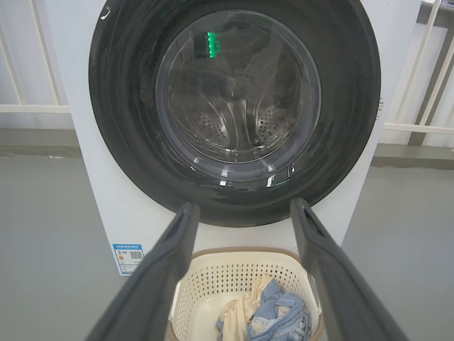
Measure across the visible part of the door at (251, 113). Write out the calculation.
Real span ≈ 46.2 cm
Edge pixels: (94, 113), (376, 113)
Apparent span = 376 − 94 = 282 px
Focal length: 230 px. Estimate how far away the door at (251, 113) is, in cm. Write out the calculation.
Distance from the camera = focal length × real span / apparent span = 230 × 46.2 / 282 = 37.7 cm
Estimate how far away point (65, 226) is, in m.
0.72
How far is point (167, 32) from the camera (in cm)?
34.2
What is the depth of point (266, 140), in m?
0.49
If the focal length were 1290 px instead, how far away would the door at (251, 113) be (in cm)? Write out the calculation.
Distance from the camera = focal length × real span / apparent span = 1290 × 46.2 / 282 = 211.3 cm
